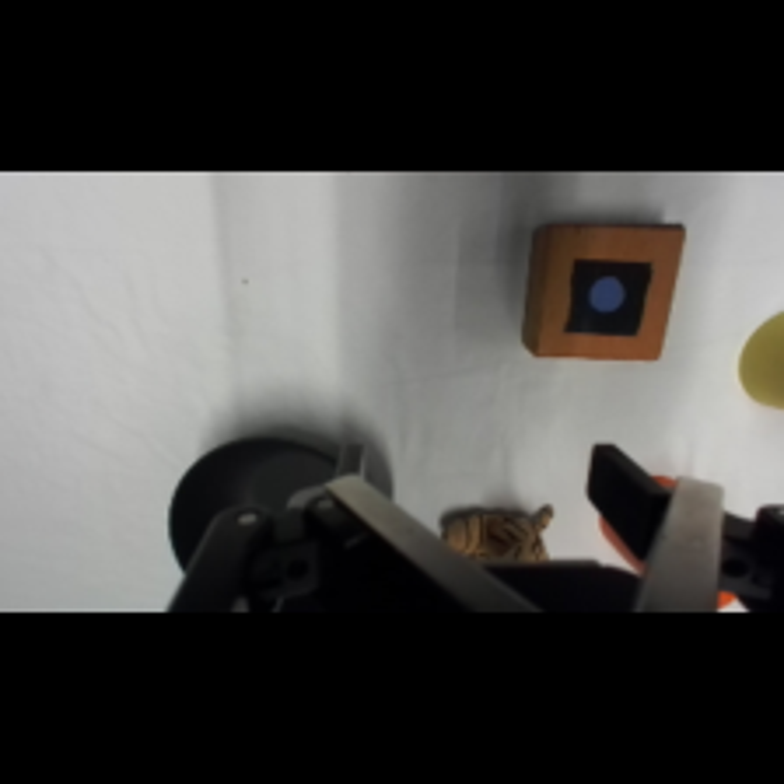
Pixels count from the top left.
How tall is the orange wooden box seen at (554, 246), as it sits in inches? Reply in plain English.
The orange wooden box seen at (554, 246) stands 1.5 in high.
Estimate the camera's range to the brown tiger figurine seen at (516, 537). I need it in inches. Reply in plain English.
The depth at the brown tiger figurine seen at (516, 537) is 13.3 in.
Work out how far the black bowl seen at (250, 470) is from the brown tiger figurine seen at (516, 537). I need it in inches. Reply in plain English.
The 3D distance between the black bowl seen at (250, 470) and the brown tiger figurine seen at (516, 537) comes to 9.1 in.
